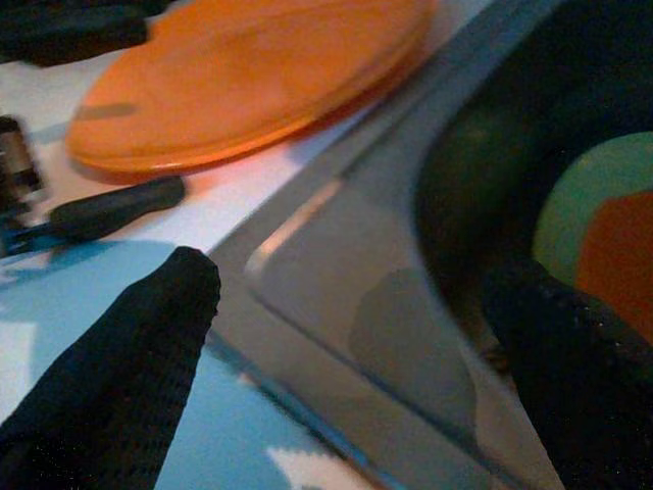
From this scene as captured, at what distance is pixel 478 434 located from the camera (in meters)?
0.109

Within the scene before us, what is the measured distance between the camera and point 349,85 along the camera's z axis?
0.722 feet

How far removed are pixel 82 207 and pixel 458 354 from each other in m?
0.191

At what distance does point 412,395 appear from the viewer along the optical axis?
0.118 m

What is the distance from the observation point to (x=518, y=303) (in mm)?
85

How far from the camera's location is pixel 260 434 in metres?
0.126

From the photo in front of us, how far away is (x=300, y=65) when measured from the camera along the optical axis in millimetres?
253

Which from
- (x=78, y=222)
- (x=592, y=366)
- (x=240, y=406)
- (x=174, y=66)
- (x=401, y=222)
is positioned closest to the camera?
(x=592, y=366)

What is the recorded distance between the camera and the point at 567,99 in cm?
28.9

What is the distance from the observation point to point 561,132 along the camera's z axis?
11.93 inches

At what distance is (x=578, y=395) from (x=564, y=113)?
0.946 feet

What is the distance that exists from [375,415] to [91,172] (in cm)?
23.3

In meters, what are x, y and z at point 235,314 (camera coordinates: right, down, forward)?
(-0.033, 0.029, 0.150)

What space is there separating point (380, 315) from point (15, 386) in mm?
153

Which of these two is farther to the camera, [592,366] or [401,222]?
[401,222]

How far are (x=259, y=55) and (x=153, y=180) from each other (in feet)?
0.410

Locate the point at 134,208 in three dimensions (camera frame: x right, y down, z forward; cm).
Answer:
(-9.9, -1.4, 21.1)

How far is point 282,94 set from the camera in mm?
239

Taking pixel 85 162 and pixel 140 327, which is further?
pixel 85 162

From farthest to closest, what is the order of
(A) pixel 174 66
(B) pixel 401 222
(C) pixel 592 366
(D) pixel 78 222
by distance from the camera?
(A) pixel 174 66 > (D) pixel 78 222 > (B) pixel 401 222 > (C) pixel 592 366

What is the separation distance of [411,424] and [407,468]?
0.011 m

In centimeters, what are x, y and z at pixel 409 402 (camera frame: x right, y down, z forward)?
(2.4, 4.7, 11.7)

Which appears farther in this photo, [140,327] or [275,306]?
[275,306]
